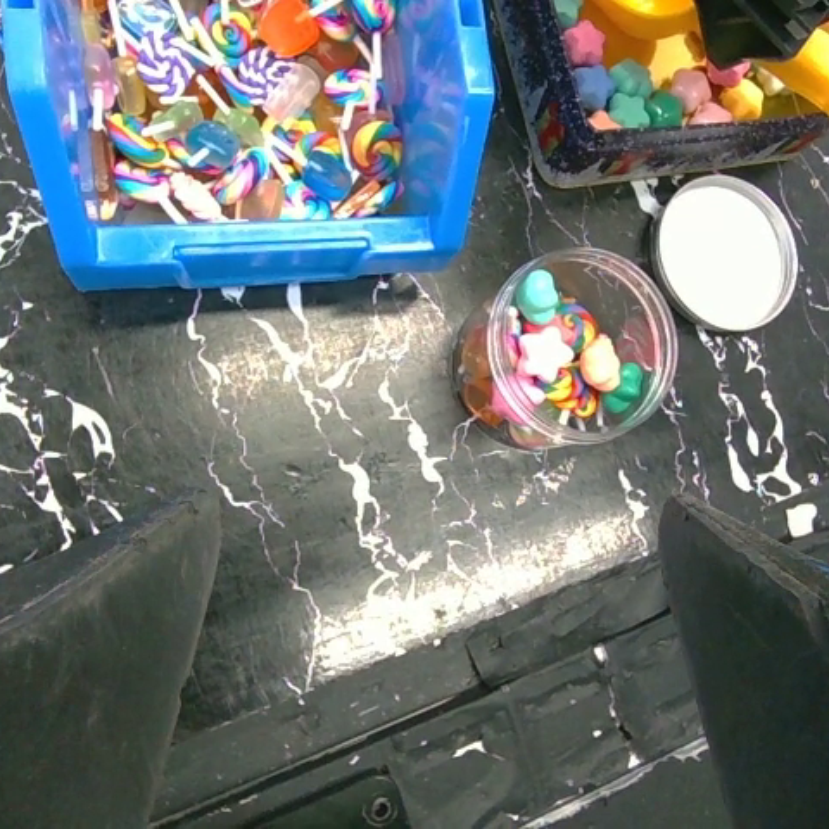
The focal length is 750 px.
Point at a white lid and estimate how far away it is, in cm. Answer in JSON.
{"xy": [722, 234], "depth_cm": 40.5}
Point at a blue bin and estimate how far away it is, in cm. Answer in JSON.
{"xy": [225, 254], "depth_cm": 28.3}
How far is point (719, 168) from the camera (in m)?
0.41
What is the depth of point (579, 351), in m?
0.34
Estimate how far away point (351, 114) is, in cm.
31.8
